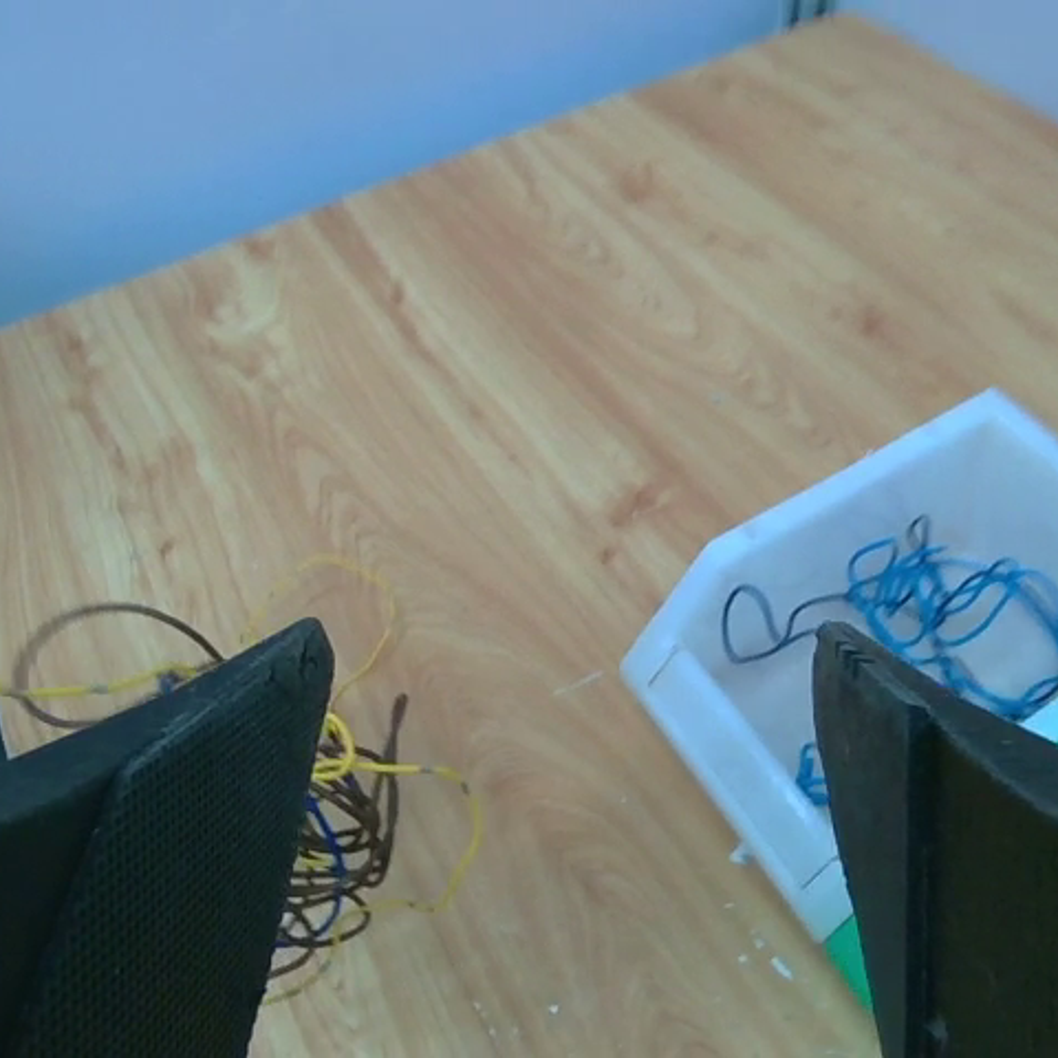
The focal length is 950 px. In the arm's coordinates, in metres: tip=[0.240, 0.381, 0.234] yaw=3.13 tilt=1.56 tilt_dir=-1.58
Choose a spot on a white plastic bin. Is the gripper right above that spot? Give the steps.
White plastic bin: at (979, 472)
Going straight down, the gripper lands at: (608, 999)
Gap right in the picture ≈ 0.150 m
Gap up in the picture ≈ 0.181 m
Picture right, in the arm's axes = (cos(yaw), sin(yaw)) = (cos(3.13), sin(3.13)) = (-1.000, 0.012)
Picture up, in the arm's axes = (-sin(yaw), cos(yaw)) = (-0.012, -1.000)
Move = gap right × picture right + gap up × picture up = 0.150 × (-1.000, 0.012) + 0.181 × (-0.012, -1.000) = (-0.152, -0.179) m
Target = tip + move = (0.240, 0.381) + (-0.152, -0.179) = (0.088, 0.202) m
Distance to move = √((-0.152)² + (-0.179)²) = 0.235 m
Lined up (within 0.02 m)? 0.235 ≥ 0.02, so no
